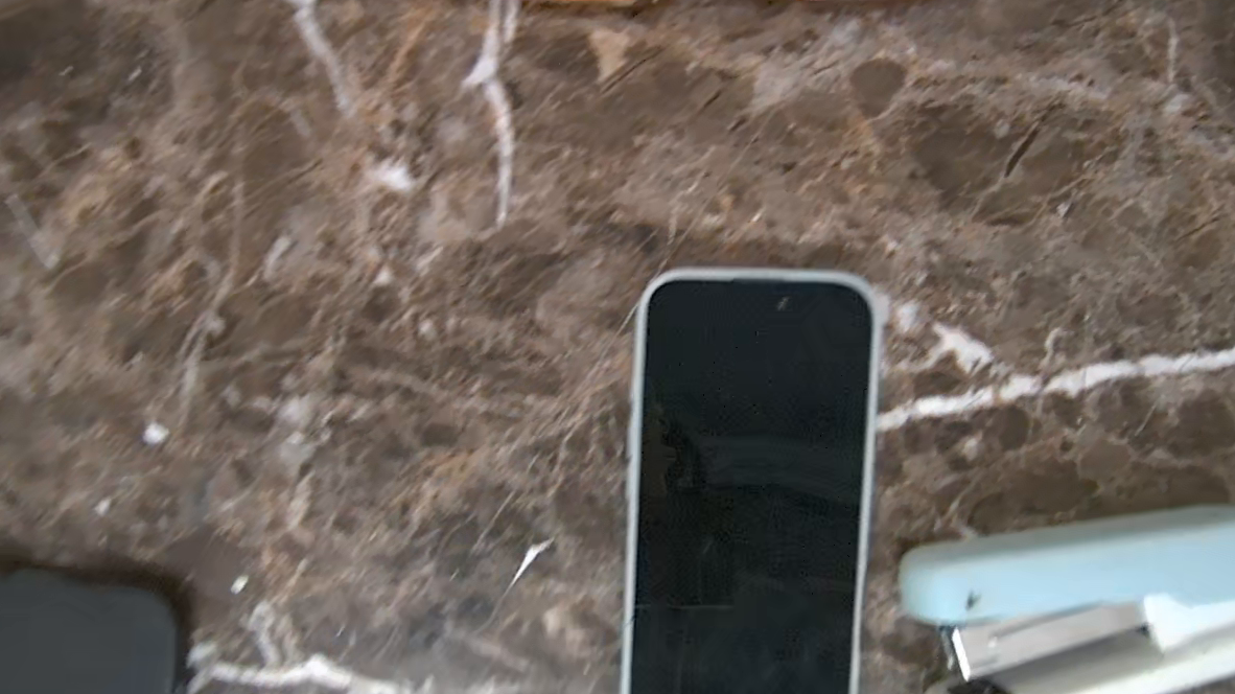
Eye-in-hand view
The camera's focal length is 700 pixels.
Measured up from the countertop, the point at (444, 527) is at 0.00m.
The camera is 0.23m above the countertop.
